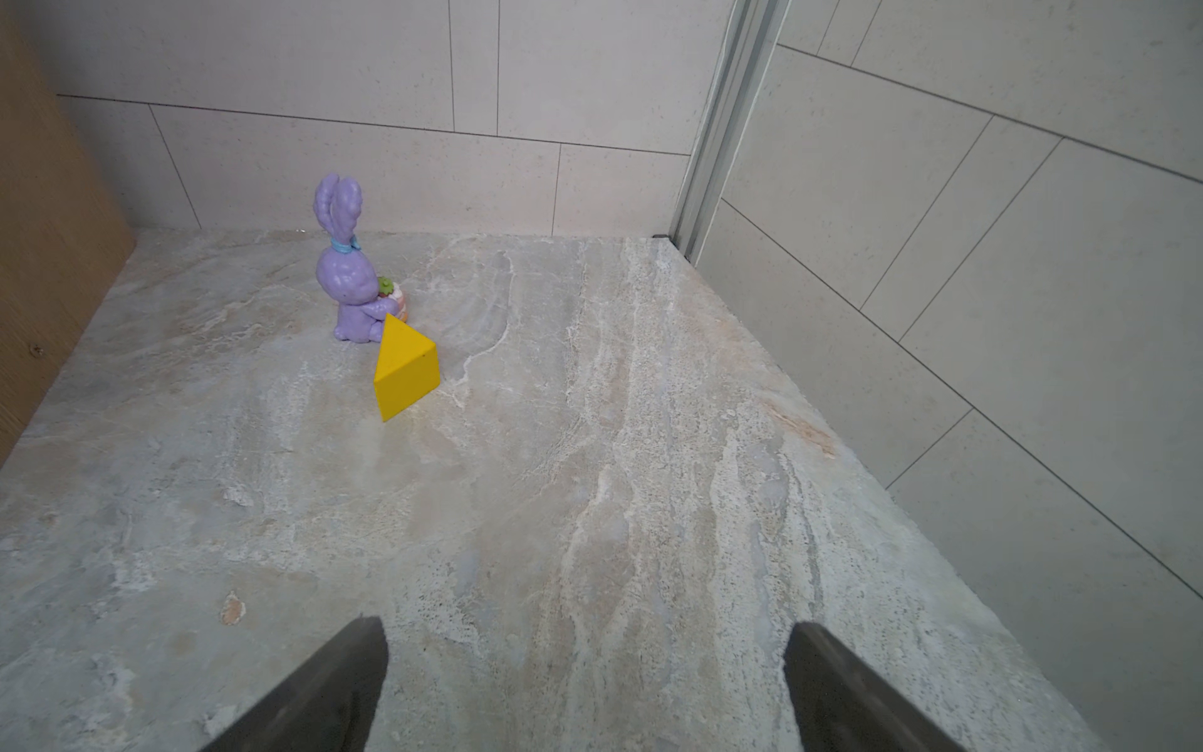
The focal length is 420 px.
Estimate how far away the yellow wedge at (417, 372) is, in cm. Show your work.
Real size ~ 3.7 cm
Edges: (376, 365), (440, 377)
Apparent size = sqrt((440 - 376)**2 + (377 - 365)**2) = 65 px
Depth = focal length * real size / apparent size = 420 * 3.7 / 65 = 23.9 cm
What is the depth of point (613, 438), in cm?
25.6
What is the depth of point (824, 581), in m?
0.211
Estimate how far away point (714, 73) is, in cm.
39.2
